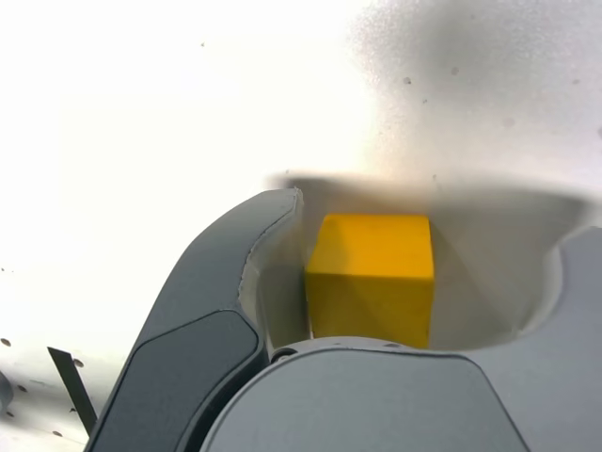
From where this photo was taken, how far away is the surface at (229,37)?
0.126 m.
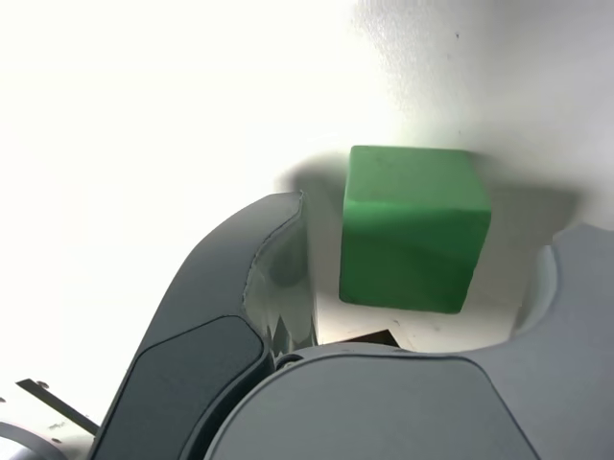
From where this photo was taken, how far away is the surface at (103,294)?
0.208 m.
